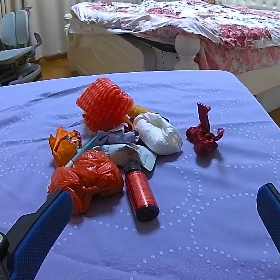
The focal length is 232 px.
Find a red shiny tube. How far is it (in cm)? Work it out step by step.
Pixel: (140, 192)
Endpoints: (129, 200), (151, 191)
Apparent size = sqrt((151 - 129)**2 + (200 - 191)**2) = 24 px
True size ~ 2.3 cm
Distance = focal length * true size / apparent size = 232 * 2.3 / 24 = 22.2 cm
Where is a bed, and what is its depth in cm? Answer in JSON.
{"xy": [198, 29], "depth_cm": 74.0}
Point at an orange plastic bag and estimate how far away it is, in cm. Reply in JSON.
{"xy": [85, 178], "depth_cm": 21.6}
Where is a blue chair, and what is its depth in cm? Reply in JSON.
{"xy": [15, 49], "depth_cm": 198.6}
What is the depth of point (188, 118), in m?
0.37
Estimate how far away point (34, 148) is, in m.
0.30
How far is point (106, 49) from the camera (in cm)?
140.8
